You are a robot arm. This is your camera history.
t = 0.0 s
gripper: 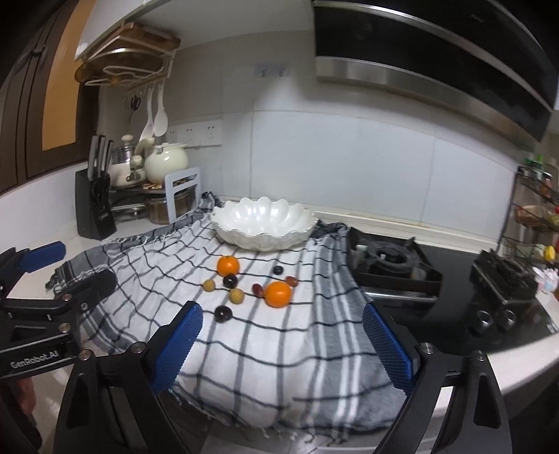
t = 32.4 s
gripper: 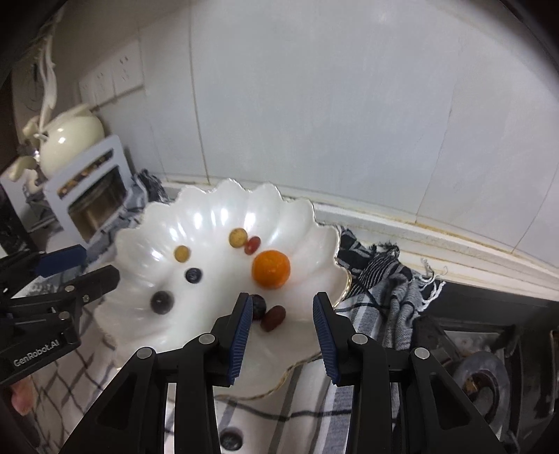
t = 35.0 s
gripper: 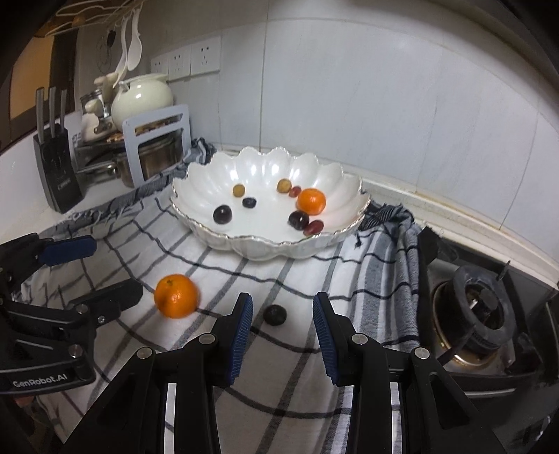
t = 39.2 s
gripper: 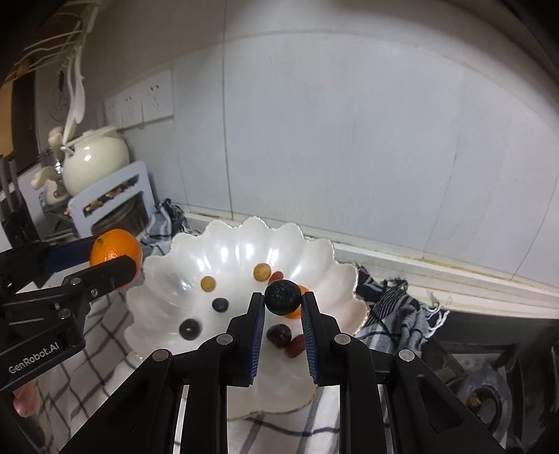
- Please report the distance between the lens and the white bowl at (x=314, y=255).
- Around 0.32 metres.
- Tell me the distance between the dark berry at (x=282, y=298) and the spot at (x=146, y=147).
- roughly 0.44 metres
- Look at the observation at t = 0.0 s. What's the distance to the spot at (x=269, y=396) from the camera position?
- Estimated at 0.21 metres.
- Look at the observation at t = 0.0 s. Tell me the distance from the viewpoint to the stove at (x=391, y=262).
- Estimated at 0.43 metres.
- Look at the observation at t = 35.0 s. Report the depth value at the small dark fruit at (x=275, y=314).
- Approximately 0.20 metres.
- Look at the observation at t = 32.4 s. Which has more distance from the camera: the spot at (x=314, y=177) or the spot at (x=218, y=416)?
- The spot at (x=314, y=177), by depth.
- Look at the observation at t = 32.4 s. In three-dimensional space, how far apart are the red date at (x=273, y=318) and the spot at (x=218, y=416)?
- I get 0.12 metres.
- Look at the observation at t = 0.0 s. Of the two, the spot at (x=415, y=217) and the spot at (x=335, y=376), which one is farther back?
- The spot at (x=415, y=217) is farther.
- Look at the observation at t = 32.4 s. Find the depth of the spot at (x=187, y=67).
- Close to 0.21 metres.
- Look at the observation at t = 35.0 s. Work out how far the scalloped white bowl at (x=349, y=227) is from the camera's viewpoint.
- It's 0.23 metres away.
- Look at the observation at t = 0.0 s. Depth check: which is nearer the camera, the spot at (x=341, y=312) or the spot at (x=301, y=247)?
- Pretty sure it's the spot at (x=341, y=312).
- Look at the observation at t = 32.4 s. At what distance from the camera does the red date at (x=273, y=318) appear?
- That's 0.21 metres.
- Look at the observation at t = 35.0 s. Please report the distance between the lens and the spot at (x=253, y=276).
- The camera is 0.25 metres from the spot at (x=253, y=276).
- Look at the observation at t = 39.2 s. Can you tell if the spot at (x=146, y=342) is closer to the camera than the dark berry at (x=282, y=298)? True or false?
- False.
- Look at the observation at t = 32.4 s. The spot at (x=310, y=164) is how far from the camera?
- Depth: 0.28 metres.
